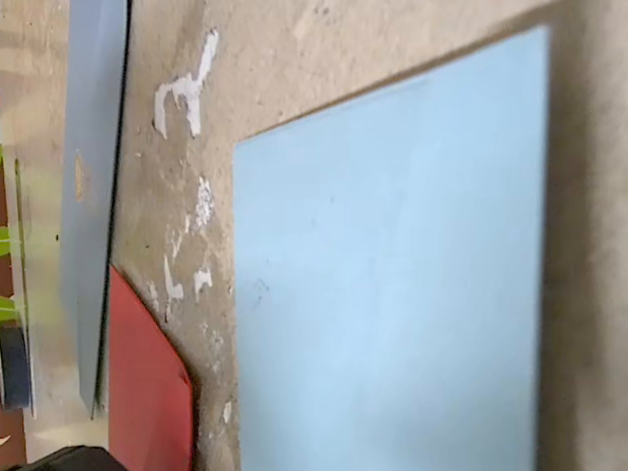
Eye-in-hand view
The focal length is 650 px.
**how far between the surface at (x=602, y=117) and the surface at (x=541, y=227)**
I'd say 15 mm.

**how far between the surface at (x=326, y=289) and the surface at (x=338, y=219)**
I'd say 16 mm.

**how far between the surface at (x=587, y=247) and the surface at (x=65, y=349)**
I'd say 407 mm.

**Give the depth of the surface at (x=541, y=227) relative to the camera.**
Looks like 90 mm.

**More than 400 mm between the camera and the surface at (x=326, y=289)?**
no

